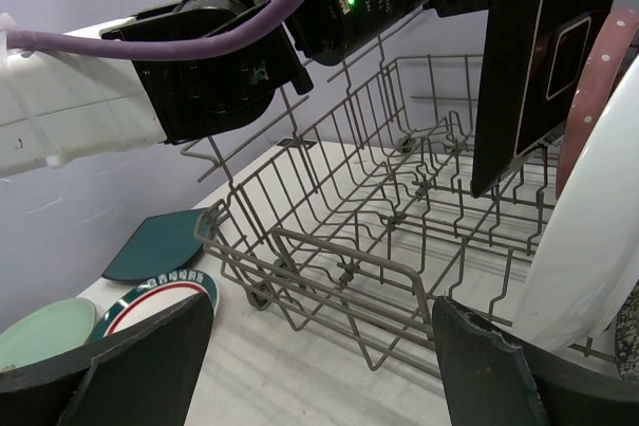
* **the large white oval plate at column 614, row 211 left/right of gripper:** Right
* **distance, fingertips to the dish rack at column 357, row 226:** 43.8 cm
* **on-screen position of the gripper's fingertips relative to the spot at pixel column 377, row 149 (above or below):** Below
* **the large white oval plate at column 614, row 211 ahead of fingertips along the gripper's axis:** 3.5 cm
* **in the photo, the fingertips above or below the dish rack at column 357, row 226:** Below
